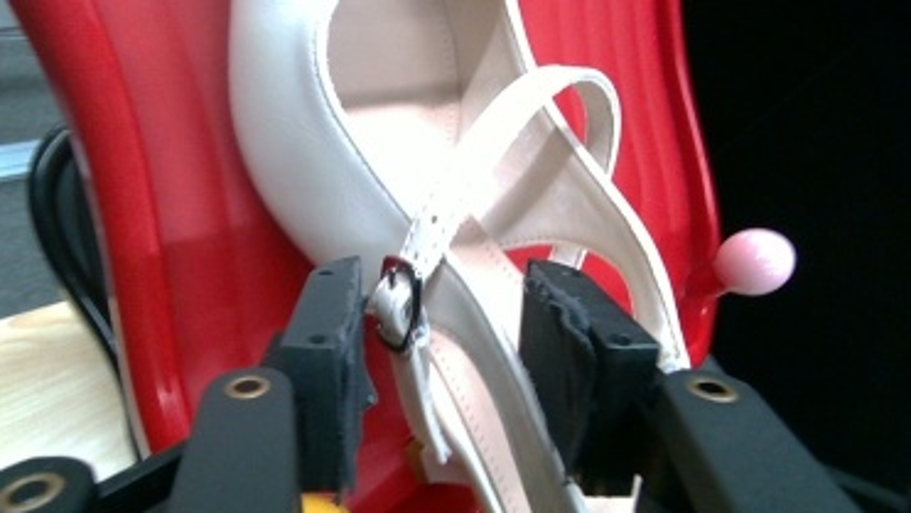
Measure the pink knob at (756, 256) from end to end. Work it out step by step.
True span: about 3.1 cm
Edges: (756, 229), (756, 295)
Span in pixels = 295 - 229 = 66 px
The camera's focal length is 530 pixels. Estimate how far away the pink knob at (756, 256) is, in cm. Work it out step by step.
Distance from the camera = focal length * true span / span in pixels = 530 * 3.1 / 66 = 24.9 cm
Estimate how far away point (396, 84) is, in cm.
17.9
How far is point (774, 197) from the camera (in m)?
1.025
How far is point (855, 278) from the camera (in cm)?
95.3
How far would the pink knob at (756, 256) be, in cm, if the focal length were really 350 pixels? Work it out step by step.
Distance from the camera = focal length * true span / span in pixels = 350 * 3.1 / 66 = 16.4 cm
